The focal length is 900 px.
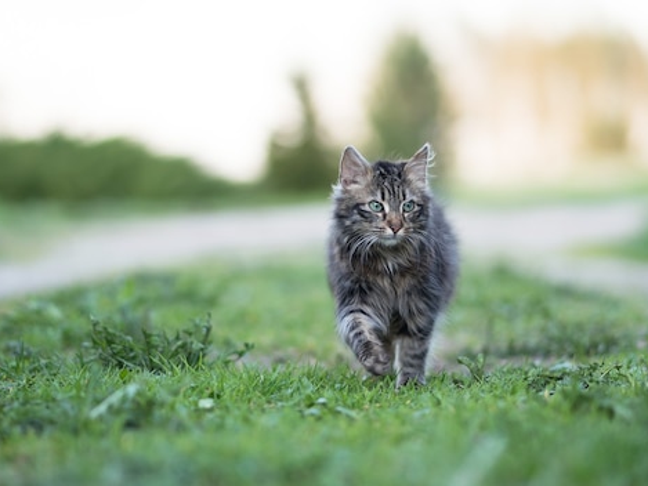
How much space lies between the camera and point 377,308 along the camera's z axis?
16.0ft

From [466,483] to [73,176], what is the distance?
75.3 ft

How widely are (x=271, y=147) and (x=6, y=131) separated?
709 cm

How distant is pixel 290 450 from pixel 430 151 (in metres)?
2.59

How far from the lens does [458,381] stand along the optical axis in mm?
4585

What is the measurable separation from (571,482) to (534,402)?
935 mm

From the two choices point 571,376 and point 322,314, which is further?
point 322,314

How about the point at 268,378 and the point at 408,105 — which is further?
the point at 408,105

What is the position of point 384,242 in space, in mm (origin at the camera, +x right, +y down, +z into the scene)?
(325, -4, 4816)

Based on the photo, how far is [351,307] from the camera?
4.84m

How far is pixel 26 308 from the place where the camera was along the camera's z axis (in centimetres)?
677

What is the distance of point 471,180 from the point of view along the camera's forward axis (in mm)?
30235

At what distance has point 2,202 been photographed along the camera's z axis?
2367 centimetres

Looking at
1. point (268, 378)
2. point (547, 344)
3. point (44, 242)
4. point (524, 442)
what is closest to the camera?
point (524, 442)

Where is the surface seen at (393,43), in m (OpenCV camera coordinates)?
(2.09, -6.03, 27.23)

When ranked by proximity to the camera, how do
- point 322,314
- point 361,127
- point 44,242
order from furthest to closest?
point 361,127, point 44,242, point 322,314

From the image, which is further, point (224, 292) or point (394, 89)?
point (394, 89)

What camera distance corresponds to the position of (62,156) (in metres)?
24.5

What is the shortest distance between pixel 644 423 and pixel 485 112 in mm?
32114

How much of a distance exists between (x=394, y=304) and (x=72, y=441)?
2173mm

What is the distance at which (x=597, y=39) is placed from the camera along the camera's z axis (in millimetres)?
37074

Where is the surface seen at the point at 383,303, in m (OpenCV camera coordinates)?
(0.32, 0.33, 4.89)

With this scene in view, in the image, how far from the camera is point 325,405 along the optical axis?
12.7 ft
